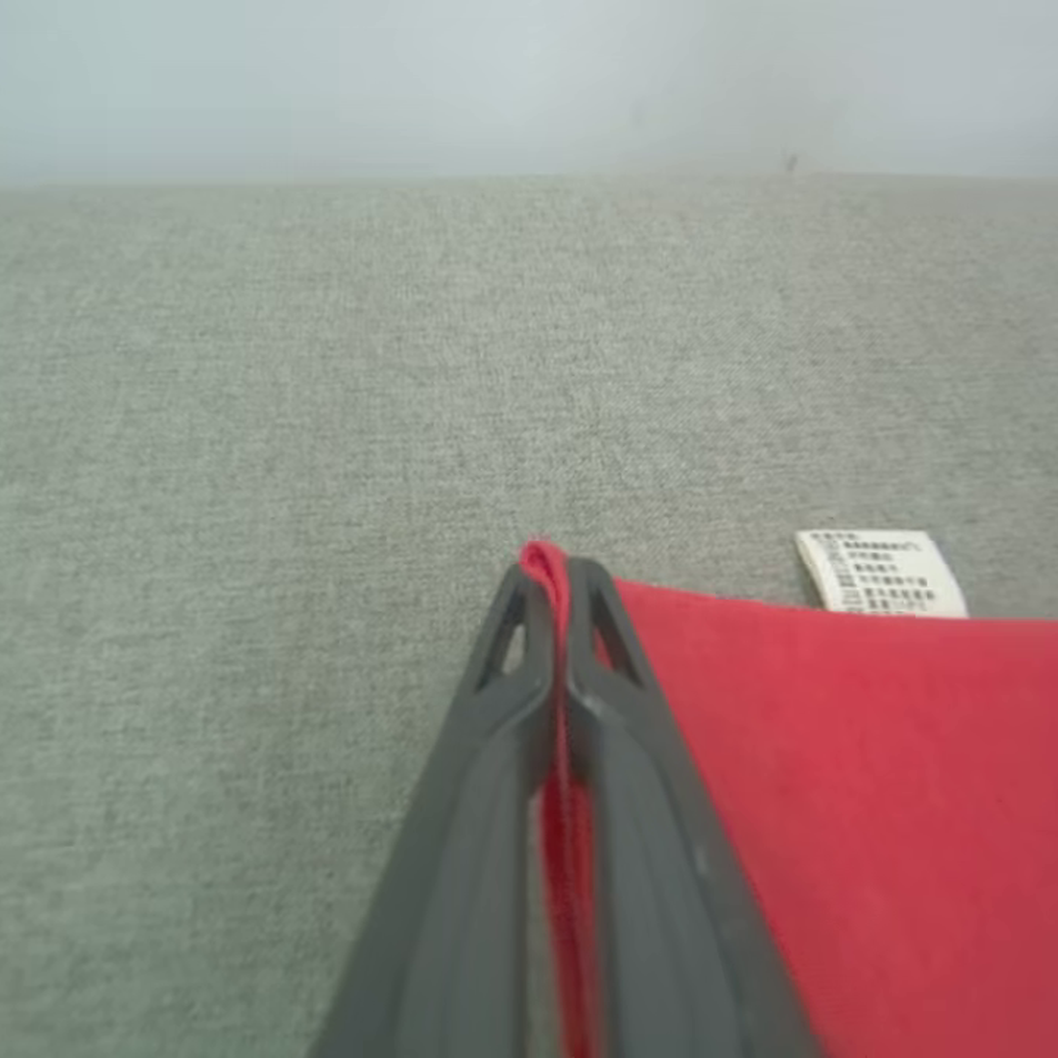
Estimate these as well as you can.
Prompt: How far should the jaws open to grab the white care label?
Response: 0.017 m

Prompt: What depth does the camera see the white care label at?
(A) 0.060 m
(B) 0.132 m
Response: (B)

